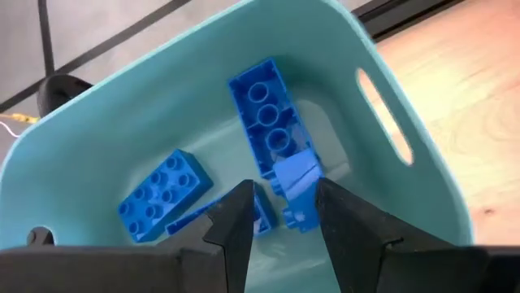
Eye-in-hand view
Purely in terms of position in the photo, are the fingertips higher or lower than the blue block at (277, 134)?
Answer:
lower
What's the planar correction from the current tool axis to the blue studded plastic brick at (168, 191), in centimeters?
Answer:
7.1 cm to the left / 2.9 cm down
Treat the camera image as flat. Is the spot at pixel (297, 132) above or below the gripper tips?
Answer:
above
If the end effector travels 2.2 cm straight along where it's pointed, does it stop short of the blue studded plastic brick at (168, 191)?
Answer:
yes
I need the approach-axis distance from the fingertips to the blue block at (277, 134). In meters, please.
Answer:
0.031 m
